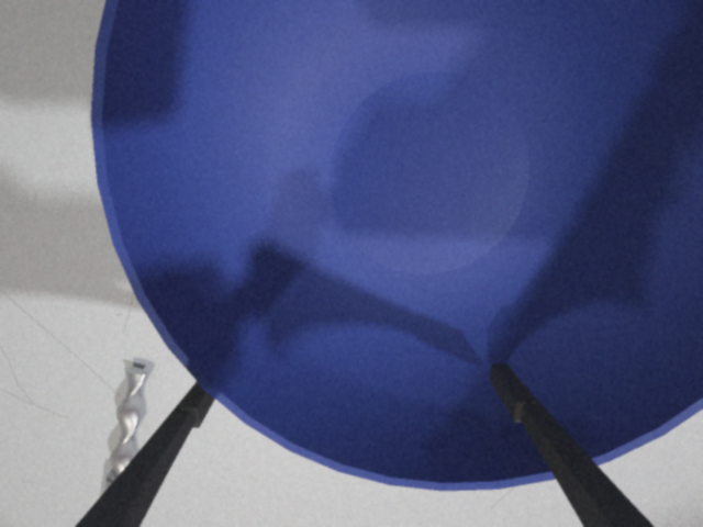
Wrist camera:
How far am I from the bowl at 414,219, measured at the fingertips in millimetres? about 64 millimeters
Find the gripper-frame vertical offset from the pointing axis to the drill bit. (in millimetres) down 46 millimeters
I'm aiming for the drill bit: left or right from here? left
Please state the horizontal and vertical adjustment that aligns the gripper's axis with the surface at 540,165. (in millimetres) right 70 millimeters and up 72 millimeters
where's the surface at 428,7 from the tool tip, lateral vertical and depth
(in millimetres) right 25 millimeters, up 123 millimeters and forward 32 millimeters
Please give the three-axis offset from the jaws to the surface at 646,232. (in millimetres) right 98 millimeters, up 50 millimeters and forward 8 millimeters
